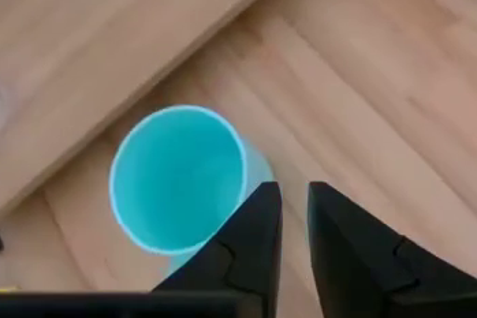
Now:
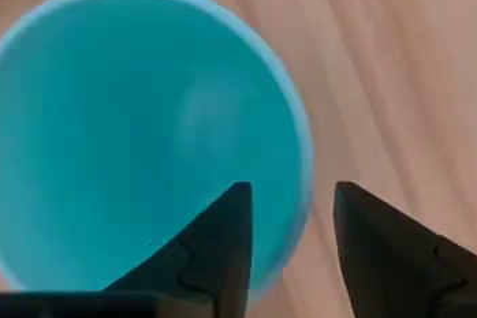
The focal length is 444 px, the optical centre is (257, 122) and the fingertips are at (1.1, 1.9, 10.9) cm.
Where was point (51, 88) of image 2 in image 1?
[147, 170]
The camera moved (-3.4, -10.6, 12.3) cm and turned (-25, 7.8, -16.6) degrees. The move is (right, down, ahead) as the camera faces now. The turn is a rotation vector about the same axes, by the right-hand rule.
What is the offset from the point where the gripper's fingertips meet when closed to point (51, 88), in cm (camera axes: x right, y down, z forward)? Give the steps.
Same point in image 1: (147, 170)
Lens distortion: small
Without the rotation = (147, 170) rotated by (25, -7.8, 16.6) degrees = (90, -78)
Parallax in y = -78 - 88 = -166 px
Pixels from centre = -78 - 122 = -200 px
Depth = (focal length * move down - pixels from centre * move ahead) / parallax = (444 * (-10.6) - (-200) * 12.3) / (-166) = (-4706.4 - (-2460)) / (-166) = -2246.4 / (-166) = 13.5 cm
Right of the camera = (x - centre x) * depth / focal length = (51 - 257) * 13.5 / 444 = -6.3 cm
Down from the camera = (y - centre y) * depth / focal length = (88 - 122) * 13.5 / 444 = -1.0 cm
Offset = (right, down, depth) - fingertips = (-6.3, -1.0, 13.5) - (1.1, 1.9, 10.9) = (-7.4, -2.9, 2.6) cm
If I closed now, would that point be between the fingertips? no
